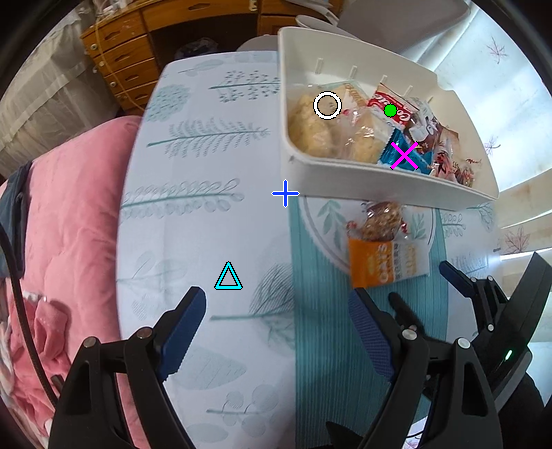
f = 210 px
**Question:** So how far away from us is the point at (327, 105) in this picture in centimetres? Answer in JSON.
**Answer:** {"estimate_cm": 20.2}

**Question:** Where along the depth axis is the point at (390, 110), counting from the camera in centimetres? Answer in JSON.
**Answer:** {"estimate_cm": 21.3}

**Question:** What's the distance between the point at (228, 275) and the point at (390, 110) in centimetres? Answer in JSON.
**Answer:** {"estimate_cm": 28.1}

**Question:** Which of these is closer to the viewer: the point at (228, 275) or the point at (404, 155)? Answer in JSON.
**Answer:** {"estimate": "point at (404, 155)"}

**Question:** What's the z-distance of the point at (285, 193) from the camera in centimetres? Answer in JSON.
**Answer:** {"estimate_cm": 22.6}

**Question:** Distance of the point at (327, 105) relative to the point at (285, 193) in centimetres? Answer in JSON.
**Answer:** {"estimate_cm": 11.4}

